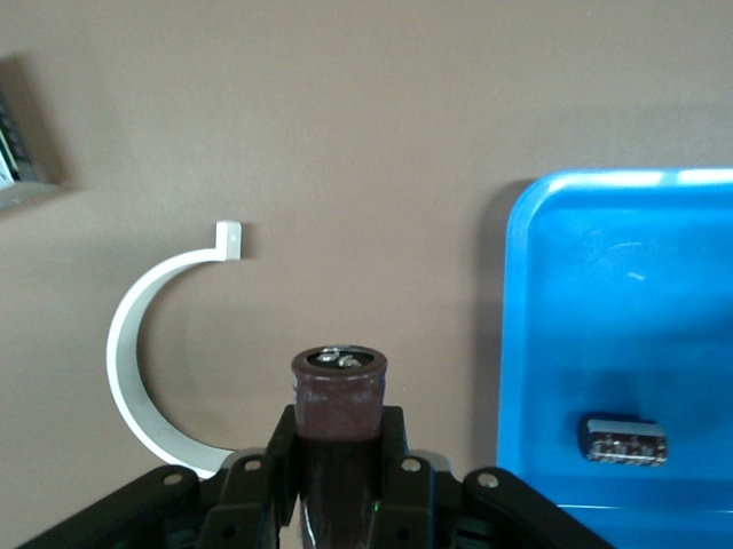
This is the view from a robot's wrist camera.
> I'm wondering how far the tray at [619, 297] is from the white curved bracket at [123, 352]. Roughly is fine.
About 35 cm.
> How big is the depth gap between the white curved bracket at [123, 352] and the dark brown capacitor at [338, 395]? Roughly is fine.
About 19 cm.
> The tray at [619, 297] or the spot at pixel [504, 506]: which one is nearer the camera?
The spot at pixel [504, 506].
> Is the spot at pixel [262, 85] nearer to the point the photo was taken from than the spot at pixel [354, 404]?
No.
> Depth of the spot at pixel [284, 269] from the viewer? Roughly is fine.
About 31 cm.
